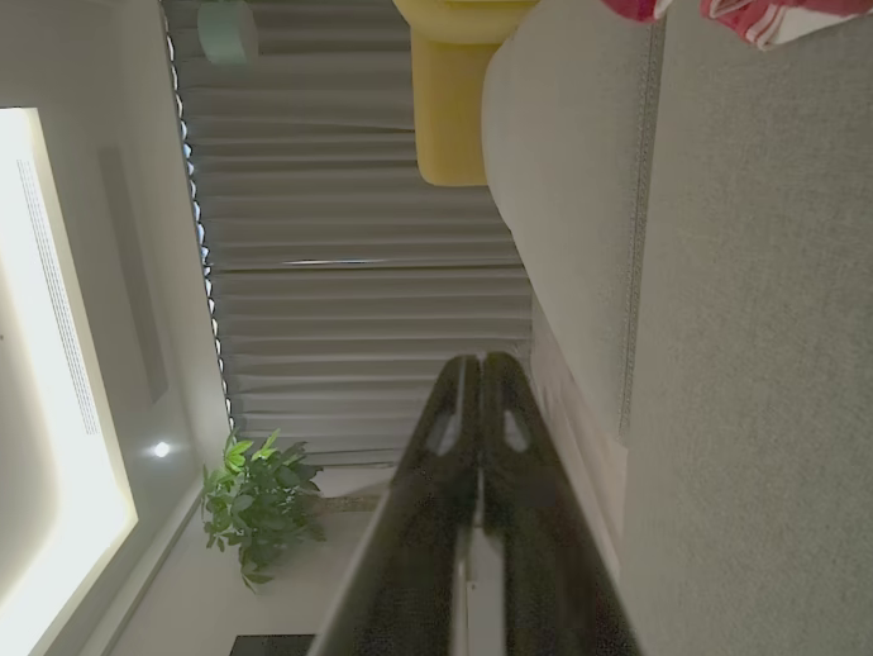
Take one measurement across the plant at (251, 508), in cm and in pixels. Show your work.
True size ≈ 67.9 cm
Edge pixels: (207, 542), (312, 463)
Size in the image = √((312 - 207)² + (542 - 463)²) = 131 px
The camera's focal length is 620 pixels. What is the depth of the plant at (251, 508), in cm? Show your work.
Depth = focal length × true size / size in the image = 620 × 67.9 / 131 = 321.4 cm
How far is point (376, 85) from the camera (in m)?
3.48
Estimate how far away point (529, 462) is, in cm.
7.8
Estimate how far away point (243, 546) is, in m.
3.31
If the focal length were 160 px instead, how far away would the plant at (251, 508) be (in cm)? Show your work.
Depth = focal length × true size / size in the image = 160 × 67.9 / 131 = 82.9 cm
